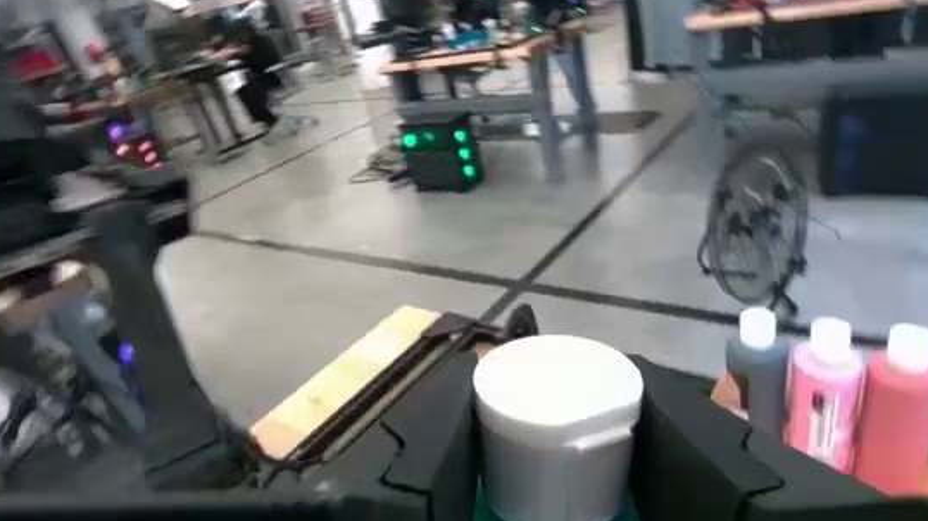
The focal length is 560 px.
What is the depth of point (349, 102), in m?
6.193
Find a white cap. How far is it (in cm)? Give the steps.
Location: (911, 340)
Edge pixels: (906, 372), (914, 324)
Span in the image = √((914 − 906)² + (372 − 324)²) = 49 px
Actual span ≈ 3.6 cm
Distance from the camera = focal length × actual span ÷ span in the image = 560 × 3.6 ÷ 49 = 41.1 cm
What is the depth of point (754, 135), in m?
3.352
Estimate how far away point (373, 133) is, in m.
5.353
